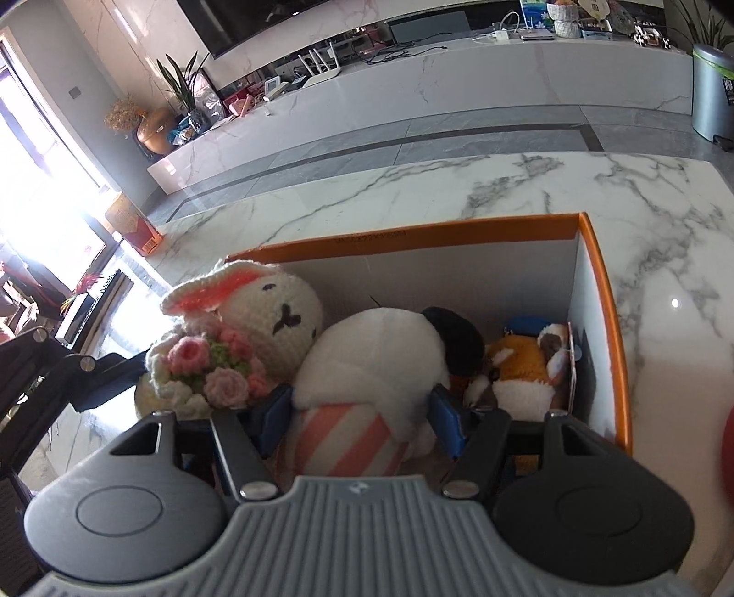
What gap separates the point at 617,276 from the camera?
227mm

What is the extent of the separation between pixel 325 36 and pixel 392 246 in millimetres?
1954

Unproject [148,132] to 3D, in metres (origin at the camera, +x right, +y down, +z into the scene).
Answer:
(-1.692, -1.357, 1.915)

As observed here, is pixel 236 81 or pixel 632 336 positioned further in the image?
pixel 236 81

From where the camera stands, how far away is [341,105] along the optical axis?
1.600 m

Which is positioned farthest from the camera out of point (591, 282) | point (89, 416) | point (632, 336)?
point (89, 416)

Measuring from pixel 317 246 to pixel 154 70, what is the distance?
2.773 metres

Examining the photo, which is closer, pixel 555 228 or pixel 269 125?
pixel 555 228

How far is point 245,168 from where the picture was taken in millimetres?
2044

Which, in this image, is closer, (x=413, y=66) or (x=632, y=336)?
(x=632, y=336)

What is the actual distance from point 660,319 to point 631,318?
2.7 centimetres

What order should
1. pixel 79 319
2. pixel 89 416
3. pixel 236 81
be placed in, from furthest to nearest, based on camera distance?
1. pixel 236 81
2. pixel 79 319
3. pixel 89 416

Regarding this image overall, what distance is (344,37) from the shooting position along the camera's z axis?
57.20 inches

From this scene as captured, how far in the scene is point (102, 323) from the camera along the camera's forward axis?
0.540 meters

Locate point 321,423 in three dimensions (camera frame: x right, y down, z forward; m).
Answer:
(-0.018, 0.038, 0.111)

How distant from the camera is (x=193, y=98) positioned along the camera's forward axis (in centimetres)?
179.8

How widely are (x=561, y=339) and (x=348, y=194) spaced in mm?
360

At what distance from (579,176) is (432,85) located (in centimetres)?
141.6

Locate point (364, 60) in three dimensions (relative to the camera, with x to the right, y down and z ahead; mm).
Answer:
(-47, -1371, 1511)

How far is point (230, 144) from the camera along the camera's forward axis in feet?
6.443

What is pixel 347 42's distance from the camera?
58.08 inches

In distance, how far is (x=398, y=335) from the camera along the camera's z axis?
0.124m
